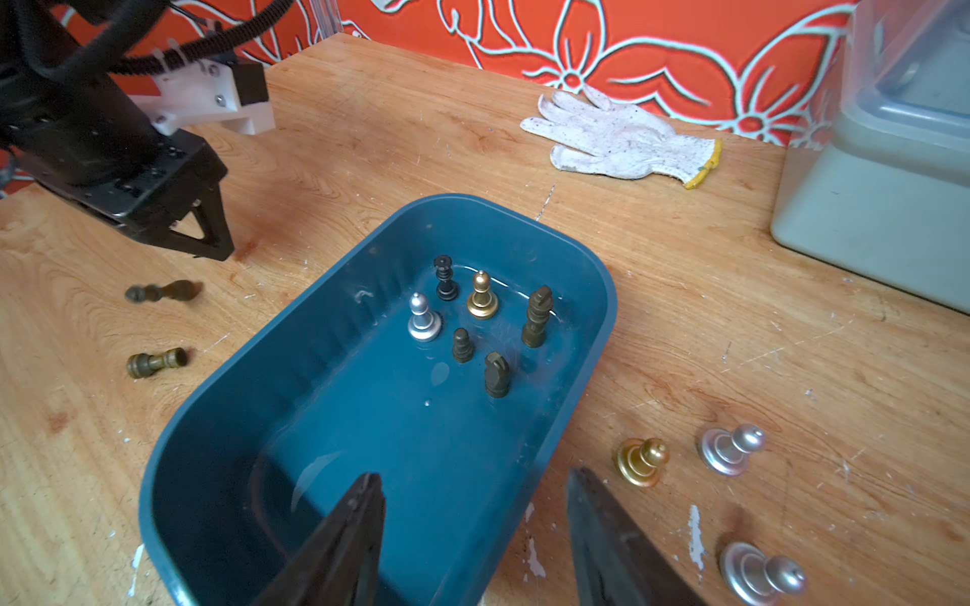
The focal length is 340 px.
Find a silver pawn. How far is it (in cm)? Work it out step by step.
Position in the image: (426, 320)
Opposite edges: (424, 341), (426, 298)
Span in the image = sqrt((426 - 424)^2 + (341 - 298)^2) = 43 px
Actual span: about 3.3 cm
Distance = focal length * actual span / span in the image = 340 * 3.3 / 43 = 26.1 cm
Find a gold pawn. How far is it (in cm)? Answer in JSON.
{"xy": [641, 457], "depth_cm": 18.4}
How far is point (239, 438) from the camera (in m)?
0.202
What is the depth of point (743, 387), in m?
0.233
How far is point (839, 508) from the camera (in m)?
0.192
